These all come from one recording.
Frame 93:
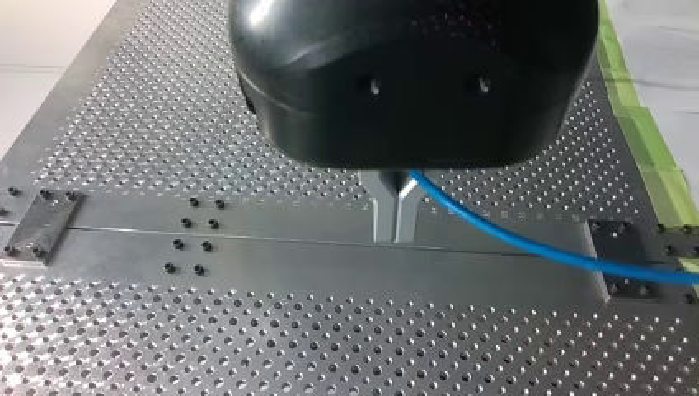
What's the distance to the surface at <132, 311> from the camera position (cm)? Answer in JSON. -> {"estimate_cm": 49}
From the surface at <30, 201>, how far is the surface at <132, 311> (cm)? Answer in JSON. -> {"estimate_cm": 21}
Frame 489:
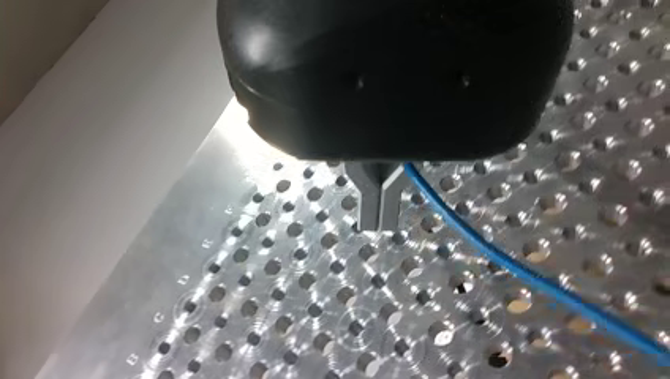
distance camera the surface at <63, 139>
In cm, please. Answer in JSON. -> {"estimate_cm": 174}
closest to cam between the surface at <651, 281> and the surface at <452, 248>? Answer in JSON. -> {"estimate": "surface at <651, 281>"}
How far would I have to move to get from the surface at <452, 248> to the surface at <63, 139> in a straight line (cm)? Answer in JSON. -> {"estimate_cm": 188}
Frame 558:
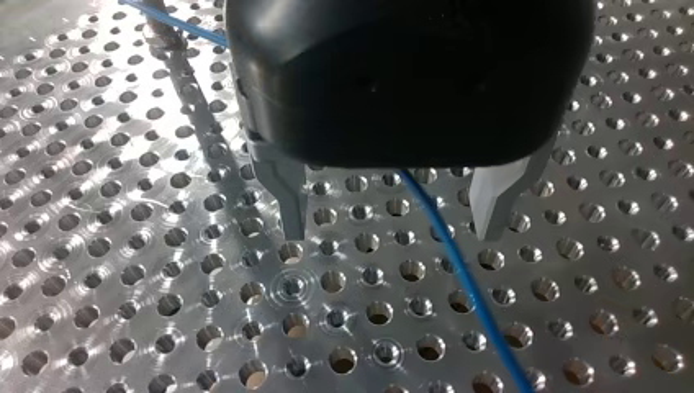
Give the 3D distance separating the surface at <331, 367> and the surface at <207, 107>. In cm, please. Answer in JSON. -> {"estimate_cm": 14}
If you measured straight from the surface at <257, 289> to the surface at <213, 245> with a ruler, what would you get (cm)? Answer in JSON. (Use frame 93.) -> {"estimate_cm": 8}
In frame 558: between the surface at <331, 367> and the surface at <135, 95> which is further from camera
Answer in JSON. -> {"estimate": "surface at <135, 95>"}
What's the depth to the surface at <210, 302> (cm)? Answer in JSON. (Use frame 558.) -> {"estimate_cm": 17}
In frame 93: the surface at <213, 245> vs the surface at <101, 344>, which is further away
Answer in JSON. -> {"estimate": "surface at <213, 245>"}
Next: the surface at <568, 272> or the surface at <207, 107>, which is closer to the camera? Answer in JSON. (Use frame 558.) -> {"estimate": "surface at <568, 272>"}
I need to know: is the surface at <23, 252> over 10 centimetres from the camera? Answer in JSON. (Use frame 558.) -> {"estimate": true}
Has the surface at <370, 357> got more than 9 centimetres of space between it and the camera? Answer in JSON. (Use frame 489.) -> {"estimate": true}
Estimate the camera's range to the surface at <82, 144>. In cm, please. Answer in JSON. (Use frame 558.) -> {"estimate_cm": 22}
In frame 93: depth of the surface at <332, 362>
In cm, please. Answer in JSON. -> {"estimate_cm": 46}
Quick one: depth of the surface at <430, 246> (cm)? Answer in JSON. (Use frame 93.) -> {"estimate_cm": 54}
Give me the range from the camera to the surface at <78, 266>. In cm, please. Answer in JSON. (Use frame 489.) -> {"estimate_cm": 133}
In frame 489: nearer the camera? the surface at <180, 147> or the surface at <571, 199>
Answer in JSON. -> {"estimate": "surface at <571, 199>"}
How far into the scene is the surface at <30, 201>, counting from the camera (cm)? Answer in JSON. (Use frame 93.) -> {"estimate_cm": 58}
